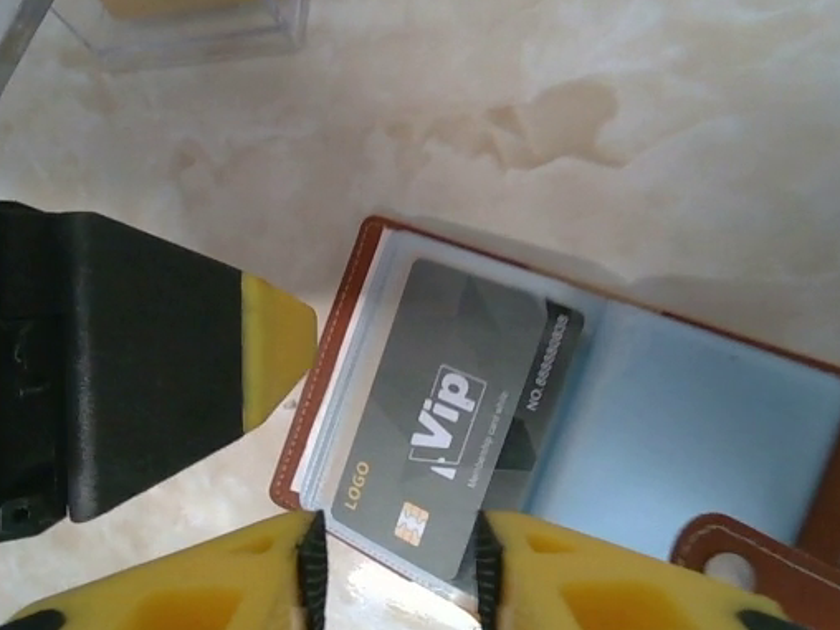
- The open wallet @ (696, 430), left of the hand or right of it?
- Right
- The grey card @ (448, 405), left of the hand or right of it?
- Right
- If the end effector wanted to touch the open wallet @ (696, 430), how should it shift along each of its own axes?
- 74mm to the right, then 28mm down, then 62mm forward
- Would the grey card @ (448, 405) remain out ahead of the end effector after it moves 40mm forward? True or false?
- True
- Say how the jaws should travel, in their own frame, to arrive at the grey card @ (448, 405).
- 14mm to the right, then 40mm down, then 90mm forward
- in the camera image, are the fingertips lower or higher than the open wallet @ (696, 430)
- Lower
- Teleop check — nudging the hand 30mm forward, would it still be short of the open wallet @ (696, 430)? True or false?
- True
